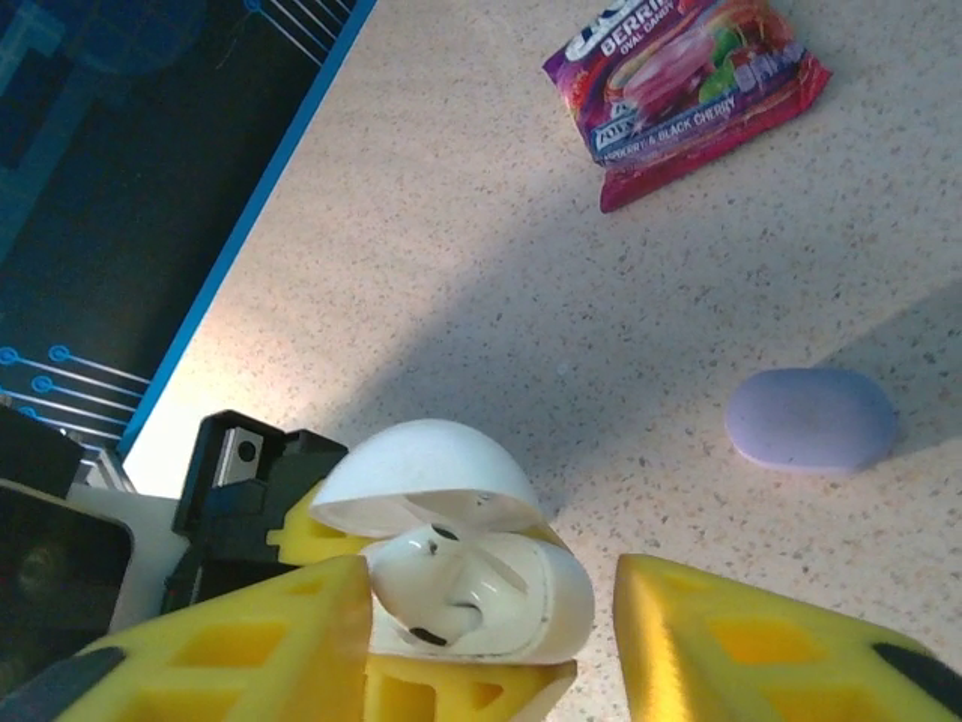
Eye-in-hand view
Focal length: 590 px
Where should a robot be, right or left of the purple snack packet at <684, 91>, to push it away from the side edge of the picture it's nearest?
right

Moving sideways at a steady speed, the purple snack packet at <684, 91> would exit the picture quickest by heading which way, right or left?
right

